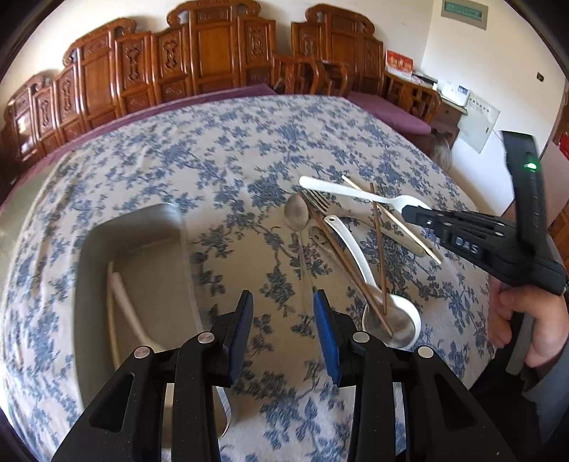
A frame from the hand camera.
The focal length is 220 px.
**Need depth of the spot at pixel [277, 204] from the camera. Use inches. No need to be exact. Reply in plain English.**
From the viewpoint of this photo, the spot at pixel [277, 204] is 11 inches away.

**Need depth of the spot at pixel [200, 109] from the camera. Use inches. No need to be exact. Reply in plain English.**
From the viewpoint of this photo, the spot at pixel [200, 109] is 19 inches away.

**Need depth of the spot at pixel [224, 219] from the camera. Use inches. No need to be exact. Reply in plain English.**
From the viewpoint of this photo, the spot at pixel [224, 219] is 10 inches away.

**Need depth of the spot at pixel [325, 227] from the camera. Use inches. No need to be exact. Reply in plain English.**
From the viewpoint of this photo, the spot at pixel [325, 227] is 10 inches away.

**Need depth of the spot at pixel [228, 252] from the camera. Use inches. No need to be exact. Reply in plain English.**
From the viewpoint of this photo, the spot at pixel [228, 252] is 9 inches away.

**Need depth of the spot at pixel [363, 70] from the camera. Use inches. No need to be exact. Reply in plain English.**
From the viewpoint of this photo, the spot at pixel [363, 70] is 43 inches away.

